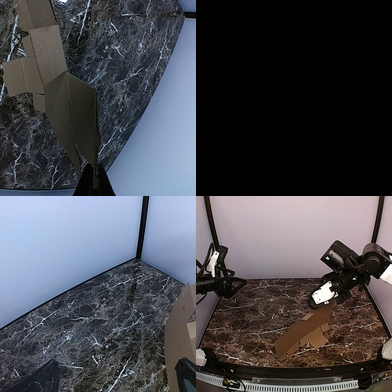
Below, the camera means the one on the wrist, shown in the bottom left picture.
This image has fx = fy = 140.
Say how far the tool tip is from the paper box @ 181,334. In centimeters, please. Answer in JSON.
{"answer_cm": 32.2}
